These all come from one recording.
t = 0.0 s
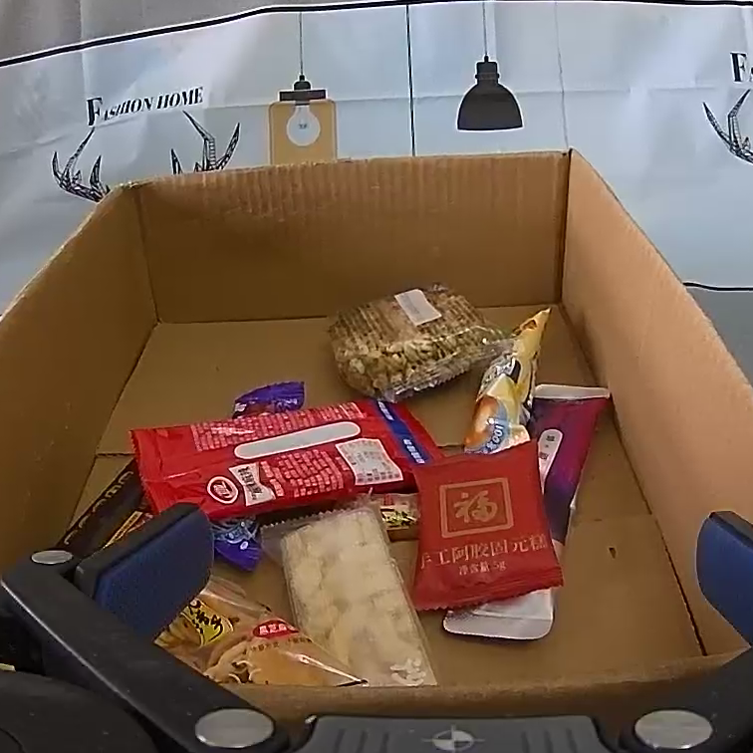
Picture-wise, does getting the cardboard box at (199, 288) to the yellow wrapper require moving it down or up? Down.
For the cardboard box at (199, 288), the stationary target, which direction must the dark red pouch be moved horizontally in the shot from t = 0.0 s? Left.
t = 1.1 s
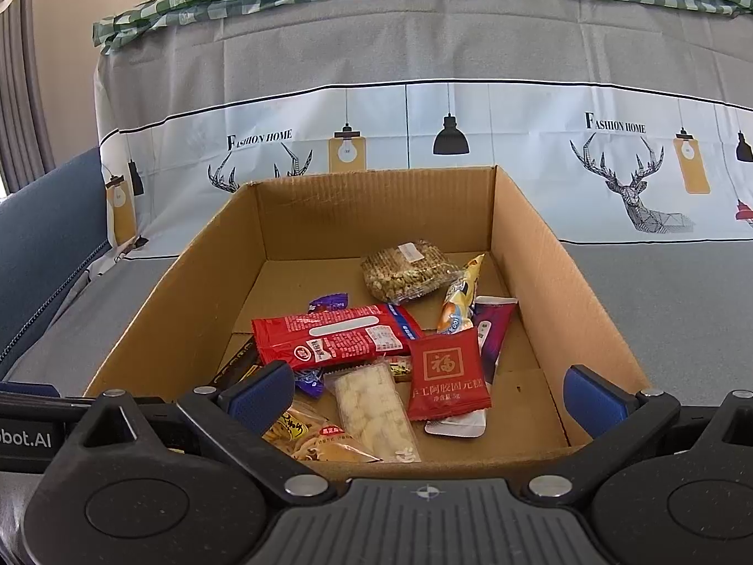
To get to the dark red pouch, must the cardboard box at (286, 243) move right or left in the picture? Right.
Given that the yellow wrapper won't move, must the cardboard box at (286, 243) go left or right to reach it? Right.
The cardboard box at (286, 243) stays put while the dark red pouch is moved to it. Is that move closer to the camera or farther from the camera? Farther.
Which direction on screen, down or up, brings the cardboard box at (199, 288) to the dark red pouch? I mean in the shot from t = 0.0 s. Down.
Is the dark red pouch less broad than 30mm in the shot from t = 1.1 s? No.
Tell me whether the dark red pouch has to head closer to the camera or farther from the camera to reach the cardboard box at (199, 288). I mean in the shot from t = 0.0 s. Farther.
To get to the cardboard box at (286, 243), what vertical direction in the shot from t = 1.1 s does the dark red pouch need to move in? Up.
